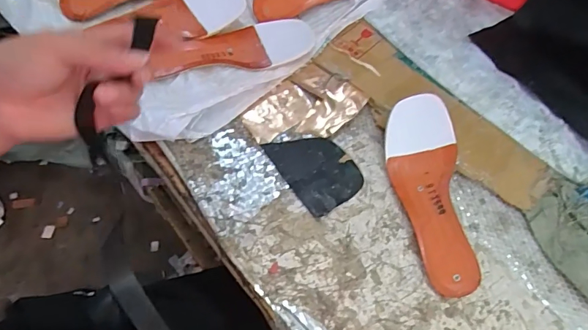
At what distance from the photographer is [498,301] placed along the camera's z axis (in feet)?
1.355

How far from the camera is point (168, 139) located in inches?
19.70

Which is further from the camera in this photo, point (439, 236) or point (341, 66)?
point (341, 66)

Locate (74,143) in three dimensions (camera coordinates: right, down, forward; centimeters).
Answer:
(-64.0, -6.3, 129.3)

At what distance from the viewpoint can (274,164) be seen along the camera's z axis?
49.7 centimetres

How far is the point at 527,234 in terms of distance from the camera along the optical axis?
44.9cm

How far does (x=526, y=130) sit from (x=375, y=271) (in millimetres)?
259

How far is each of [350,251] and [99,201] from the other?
106.7 cm

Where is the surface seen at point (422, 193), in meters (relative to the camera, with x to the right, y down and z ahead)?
(0.142, 0.032, 0.468)

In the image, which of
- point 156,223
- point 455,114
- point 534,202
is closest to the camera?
point 534,202

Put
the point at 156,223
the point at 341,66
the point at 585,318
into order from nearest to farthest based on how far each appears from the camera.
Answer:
1. the point at 585,318
2. the point at 341,66
3. the point at 156,223

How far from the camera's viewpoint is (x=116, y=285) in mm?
435

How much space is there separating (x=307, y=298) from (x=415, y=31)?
1.298 ft

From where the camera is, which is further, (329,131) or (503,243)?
(329,131)

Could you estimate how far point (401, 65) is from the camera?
1.863ft

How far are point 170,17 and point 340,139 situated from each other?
0.293 m

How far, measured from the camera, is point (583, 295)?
0.413m

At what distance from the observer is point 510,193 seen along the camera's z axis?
47.3cm

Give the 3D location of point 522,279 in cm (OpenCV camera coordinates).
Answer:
(23.2, 11.7, 42.5)

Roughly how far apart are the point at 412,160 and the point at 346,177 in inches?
3.09

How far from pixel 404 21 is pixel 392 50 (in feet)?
0.182

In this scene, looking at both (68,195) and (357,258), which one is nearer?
(357,258)

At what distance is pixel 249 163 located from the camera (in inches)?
19.66
